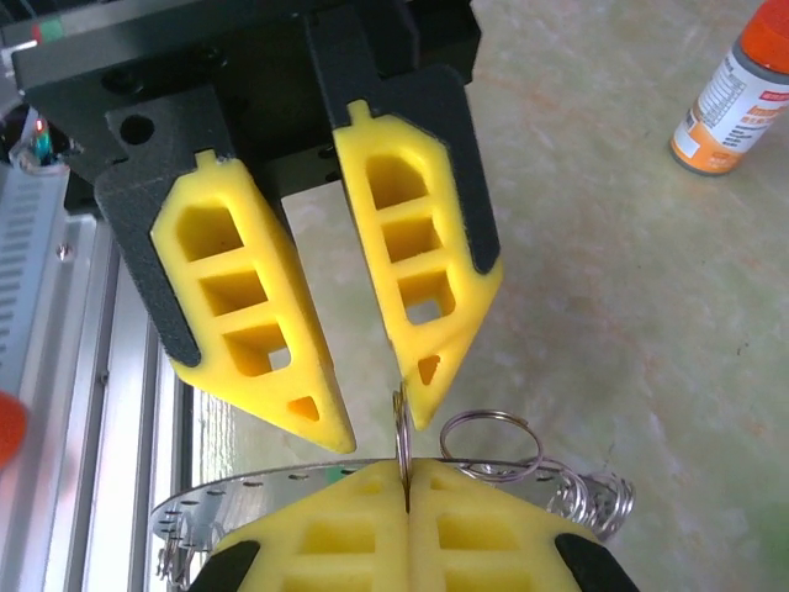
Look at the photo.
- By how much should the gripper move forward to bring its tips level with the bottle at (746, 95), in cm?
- about 27.0cm
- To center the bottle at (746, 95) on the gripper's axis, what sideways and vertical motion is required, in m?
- right: 0.227m, up: 0.061m
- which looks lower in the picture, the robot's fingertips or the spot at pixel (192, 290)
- the robot's fingertips
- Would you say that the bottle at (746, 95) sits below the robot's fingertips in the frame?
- no
